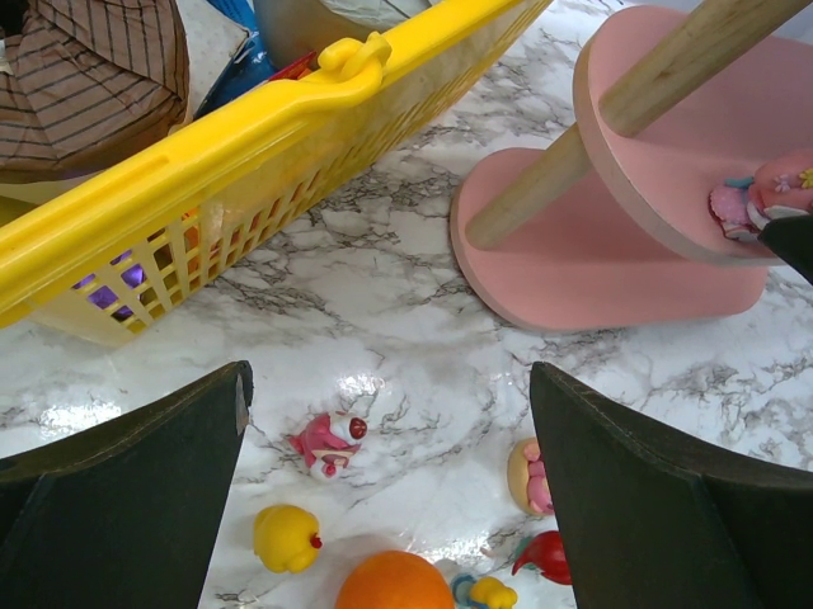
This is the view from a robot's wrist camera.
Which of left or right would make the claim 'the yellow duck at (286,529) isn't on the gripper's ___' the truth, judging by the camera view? Right.
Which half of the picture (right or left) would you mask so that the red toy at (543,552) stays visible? Left.
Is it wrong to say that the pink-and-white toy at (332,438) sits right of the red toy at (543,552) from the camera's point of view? Yes.
